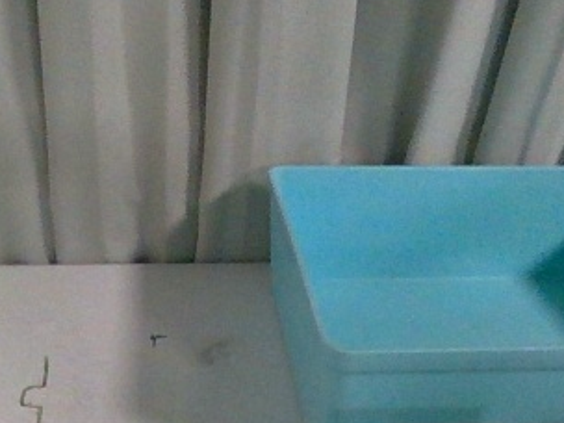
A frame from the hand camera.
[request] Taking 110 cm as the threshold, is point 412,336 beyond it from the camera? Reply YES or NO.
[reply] NO
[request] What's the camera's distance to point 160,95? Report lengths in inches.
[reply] I'd say 21.9 in.
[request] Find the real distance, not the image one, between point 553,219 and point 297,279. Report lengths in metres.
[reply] About 0.278 m, straight-line.
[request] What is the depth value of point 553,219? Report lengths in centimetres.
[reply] It's about 63.8 cm away.
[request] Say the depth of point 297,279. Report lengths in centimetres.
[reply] It's about 46.1 cm away.
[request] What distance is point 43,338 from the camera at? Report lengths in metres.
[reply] Its depth is about 0.529 m.
